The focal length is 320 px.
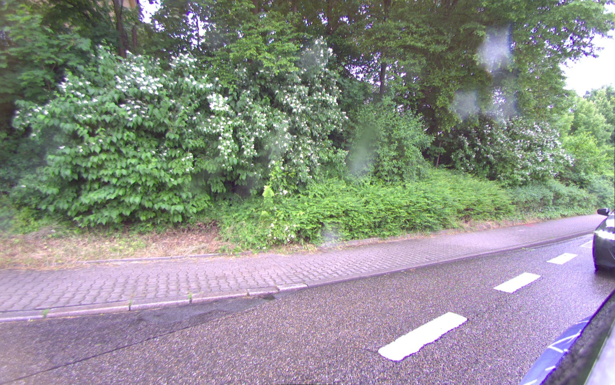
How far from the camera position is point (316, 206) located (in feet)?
23.8

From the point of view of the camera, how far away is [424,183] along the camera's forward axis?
902 cm

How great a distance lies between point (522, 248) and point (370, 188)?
4.01m

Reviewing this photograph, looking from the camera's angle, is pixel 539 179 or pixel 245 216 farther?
pixel 539 179

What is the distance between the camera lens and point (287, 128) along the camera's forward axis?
270 inches

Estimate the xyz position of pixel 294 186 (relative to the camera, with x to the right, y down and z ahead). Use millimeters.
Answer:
(-202, -60, 7558)

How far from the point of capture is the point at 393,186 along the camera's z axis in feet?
29.2

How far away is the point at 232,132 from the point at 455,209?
6.95 meters

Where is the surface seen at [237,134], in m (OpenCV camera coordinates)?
(-1.38, -1.10, 6.70)

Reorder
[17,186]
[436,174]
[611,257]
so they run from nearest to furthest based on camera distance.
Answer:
[611,257] → [17,186] → [436,174]

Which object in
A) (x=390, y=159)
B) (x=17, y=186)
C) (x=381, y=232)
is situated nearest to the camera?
(x=17, y=186)

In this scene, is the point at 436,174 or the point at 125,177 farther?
the point at 436,174

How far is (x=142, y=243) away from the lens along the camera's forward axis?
6075 millimetres

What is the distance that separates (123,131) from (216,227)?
2591 millimetres

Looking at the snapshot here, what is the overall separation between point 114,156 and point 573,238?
1218 cm

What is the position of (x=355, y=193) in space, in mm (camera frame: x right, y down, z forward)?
(1362, 110, 8402)

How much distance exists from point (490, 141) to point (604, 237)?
7.88 m

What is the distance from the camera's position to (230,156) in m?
6.49

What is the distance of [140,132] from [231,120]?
1996 mm

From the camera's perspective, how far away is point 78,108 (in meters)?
5.54

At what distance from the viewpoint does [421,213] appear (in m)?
8.77

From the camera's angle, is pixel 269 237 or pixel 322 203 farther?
pixel 322 203

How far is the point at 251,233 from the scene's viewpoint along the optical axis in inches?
262
